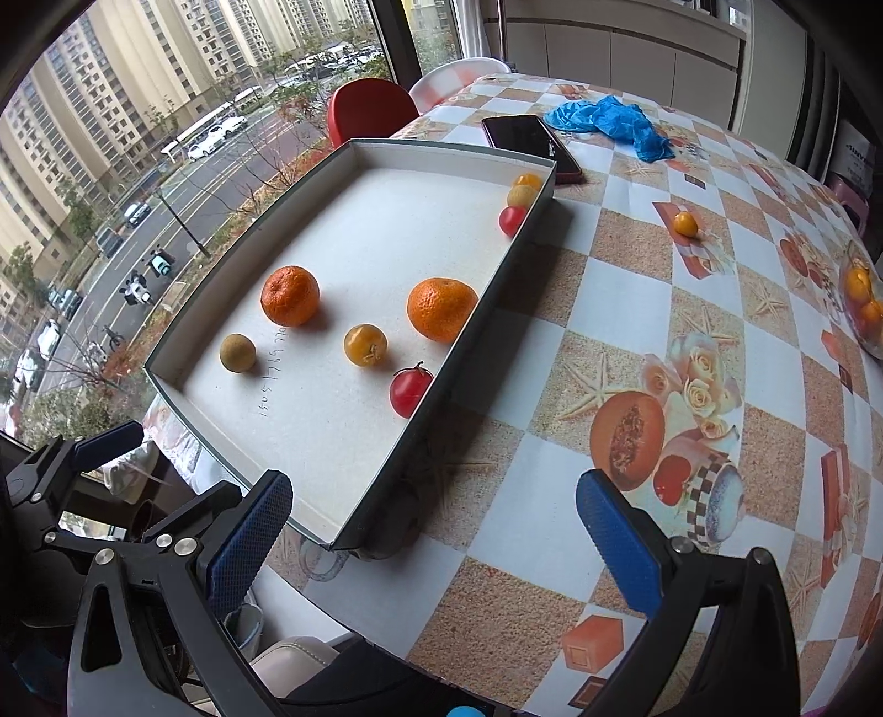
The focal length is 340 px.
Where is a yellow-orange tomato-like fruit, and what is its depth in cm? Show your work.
Pixel: (365, 344)
Edges: (344, 345), (387, 345)
Apparent size = 387 - 344 = 43 px
Physical size ~ 2.3 cm
Depth = focal length * physical size / apparent size = 340 * 2.3 / 43 = 18.2 cm
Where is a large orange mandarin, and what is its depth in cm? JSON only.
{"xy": [291, 295], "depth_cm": 18.7}
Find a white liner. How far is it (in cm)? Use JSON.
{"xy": [386, 230], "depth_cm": 24.5}
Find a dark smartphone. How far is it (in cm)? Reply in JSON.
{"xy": [529, 140], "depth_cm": 27.9}
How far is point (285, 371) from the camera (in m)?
0.199
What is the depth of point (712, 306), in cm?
16.9
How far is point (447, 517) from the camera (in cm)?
14.9
